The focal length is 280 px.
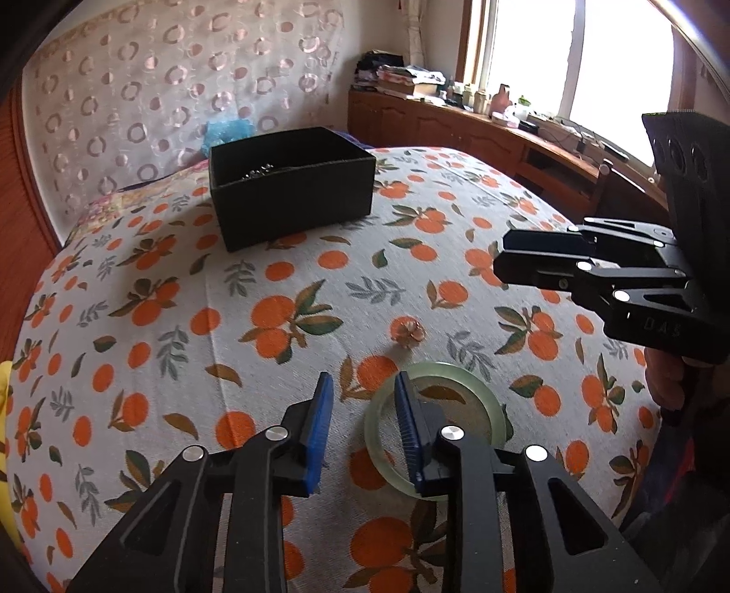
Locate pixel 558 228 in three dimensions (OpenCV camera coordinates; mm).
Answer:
(241, -102, 279)

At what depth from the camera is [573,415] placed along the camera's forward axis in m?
0.13

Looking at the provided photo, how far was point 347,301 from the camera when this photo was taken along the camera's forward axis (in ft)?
0.57

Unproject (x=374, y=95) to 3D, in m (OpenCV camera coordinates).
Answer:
(0.072, -1.515, 1.552)

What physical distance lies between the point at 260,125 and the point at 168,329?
206.8 centimetres

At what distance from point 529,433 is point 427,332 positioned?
0.278ft

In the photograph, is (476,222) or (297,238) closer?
(297,238)

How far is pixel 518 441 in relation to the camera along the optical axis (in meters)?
0.12

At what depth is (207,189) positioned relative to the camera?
0.880 feet

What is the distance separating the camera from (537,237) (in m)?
0.14

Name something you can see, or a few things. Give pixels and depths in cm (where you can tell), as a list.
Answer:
- cluttered wooden cabinet (456, 123): 119.5 cm
- pale green bangle (452, 370)
- black box (297, 215): 20.2 cm

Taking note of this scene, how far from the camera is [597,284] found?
0.09 metres

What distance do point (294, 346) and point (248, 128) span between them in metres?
2.03

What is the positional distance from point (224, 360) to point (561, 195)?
52.55 inches

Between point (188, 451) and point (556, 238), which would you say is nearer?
point (188, 451)

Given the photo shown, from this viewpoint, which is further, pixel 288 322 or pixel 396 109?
pixel 396 109

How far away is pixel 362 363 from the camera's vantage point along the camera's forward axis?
147mm

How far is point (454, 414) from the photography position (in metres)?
0.13
